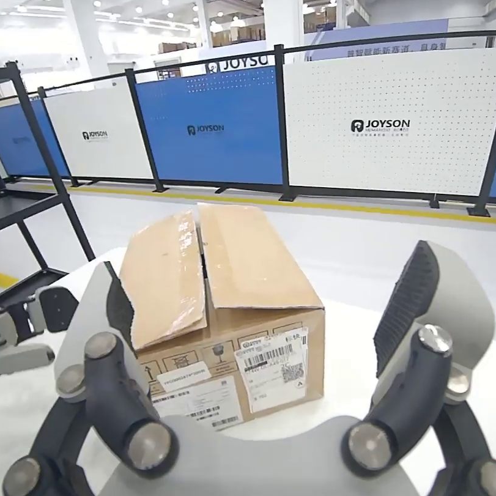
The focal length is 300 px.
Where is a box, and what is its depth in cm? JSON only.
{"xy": [226, 333], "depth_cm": 29.9}
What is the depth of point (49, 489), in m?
0.06
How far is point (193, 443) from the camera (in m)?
0.06
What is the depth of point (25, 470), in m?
0.06
